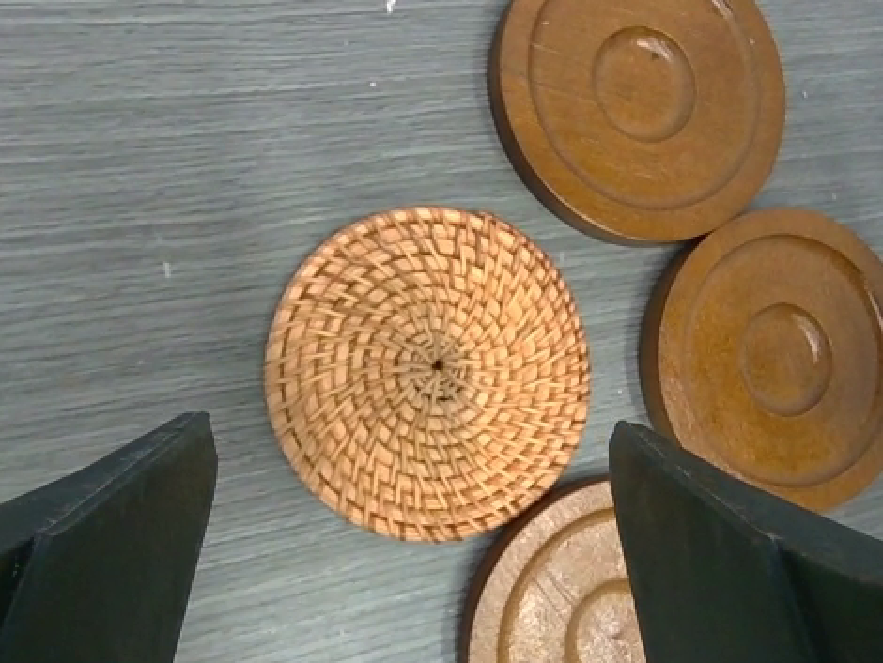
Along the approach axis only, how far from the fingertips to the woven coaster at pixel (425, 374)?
2.3 in
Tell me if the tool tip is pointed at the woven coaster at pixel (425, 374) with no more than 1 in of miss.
No
